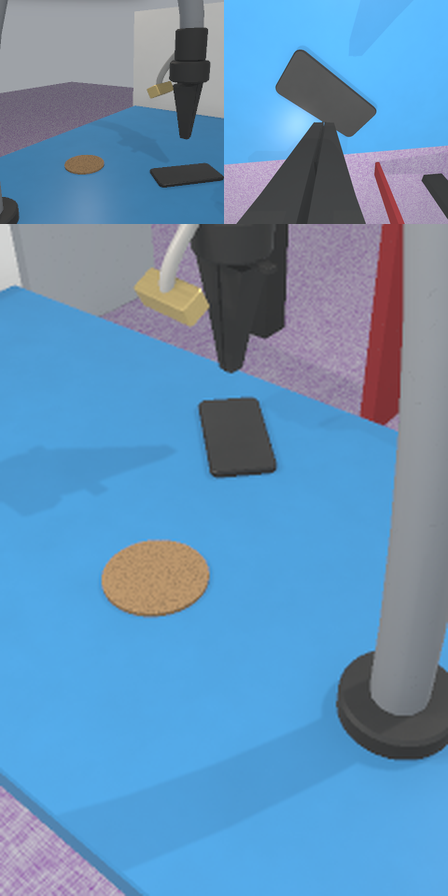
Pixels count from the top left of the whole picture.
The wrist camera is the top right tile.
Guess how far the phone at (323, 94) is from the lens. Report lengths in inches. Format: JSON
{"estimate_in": 6.7}
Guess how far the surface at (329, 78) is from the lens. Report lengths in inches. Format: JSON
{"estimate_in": 6.3}
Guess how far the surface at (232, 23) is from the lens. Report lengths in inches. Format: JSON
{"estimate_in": 5.3}
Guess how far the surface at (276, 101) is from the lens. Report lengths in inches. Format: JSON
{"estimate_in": 7.2}
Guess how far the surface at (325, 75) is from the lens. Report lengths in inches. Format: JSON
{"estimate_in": 6.2}
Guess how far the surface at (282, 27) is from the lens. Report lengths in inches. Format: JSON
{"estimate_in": 5.5}
